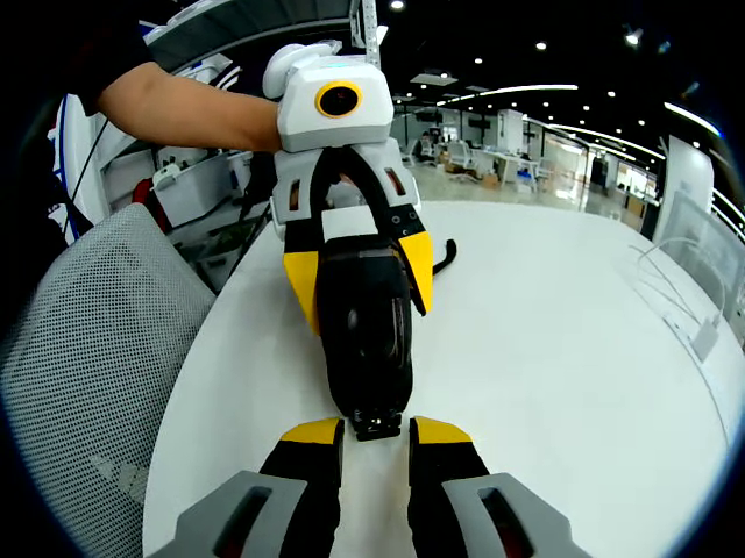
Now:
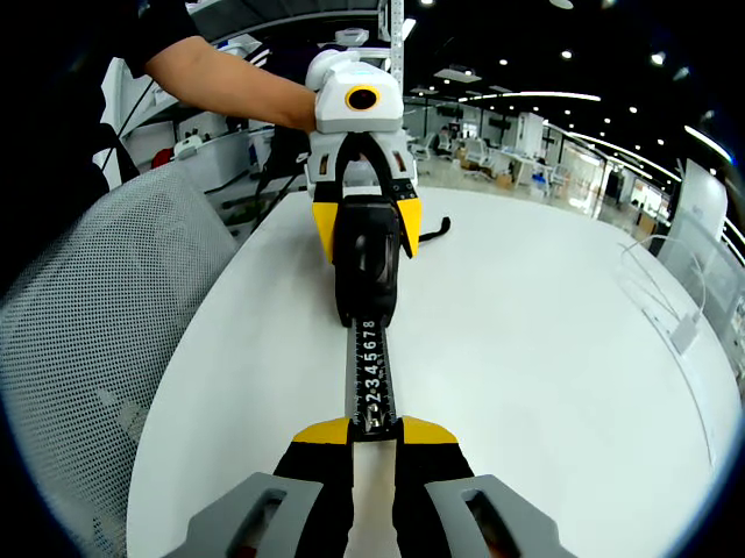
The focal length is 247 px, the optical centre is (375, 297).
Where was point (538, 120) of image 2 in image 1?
[517, 115]
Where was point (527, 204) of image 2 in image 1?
[525, 207]
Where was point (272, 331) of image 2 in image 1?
[261, 417]
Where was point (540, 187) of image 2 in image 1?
[527, 183]
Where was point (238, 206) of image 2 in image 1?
[223, 232]
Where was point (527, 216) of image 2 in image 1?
[531, 223]
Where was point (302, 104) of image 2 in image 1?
[263, 119]
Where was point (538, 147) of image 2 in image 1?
[520, 142]
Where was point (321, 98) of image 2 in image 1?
[284, 105]
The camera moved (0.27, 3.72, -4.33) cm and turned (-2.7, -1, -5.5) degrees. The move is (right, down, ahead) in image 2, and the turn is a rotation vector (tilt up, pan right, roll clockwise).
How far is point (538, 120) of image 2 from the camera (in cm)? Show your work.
In image 1: (517, 115)
Lens distortion: too large to triangulate
Depth by eye ~ 305.9 cm
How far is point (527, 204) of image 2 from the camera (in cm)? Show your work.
In image 1: (525, 207)
Lens distortion: too large to triangulate
Depth by eye ~ 51.6 cm
